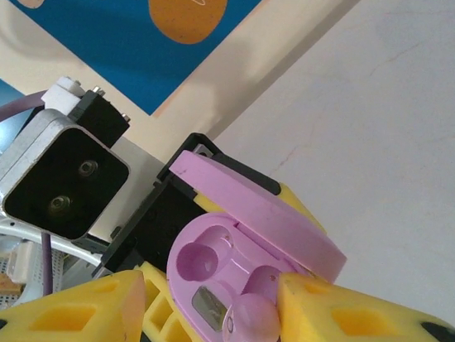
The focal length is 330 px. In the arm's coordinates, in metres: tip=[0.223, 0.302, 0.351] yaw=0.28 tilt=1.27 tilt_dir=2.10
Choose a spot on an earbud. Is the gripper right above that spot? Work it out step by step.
Earbud: pixel (250, 328)
Where the gripper would land: (240, 300)
Error right in the picture ≈ 0.009 m
Error up in the picture ≈ -0.012 m
Picture right, in the arm's axes = (cos(yaw), sin(yaw)) = (cos(0.28), sin(0.28)) = (0.961, 0.276)
Picture up, in the arm's axes = (-sin(yaw), cos(yaw)) = (-0.276, 0.961)
Move = error right · picture right + error up · picture up = 0.009 · (0.961, 0.276) + (-0.012) · (-0.276, 0.961) = (0.012, -0.009) m
Target = tip + move = (0.223, 0.302) + (0.012, -0.009) = (0.235, 0.293) m
Distance to move = √(0.012² + (-0.009)²) = 0.015 m
Lined up (within 0.02 m)? 0.015 < 0.02, so yes
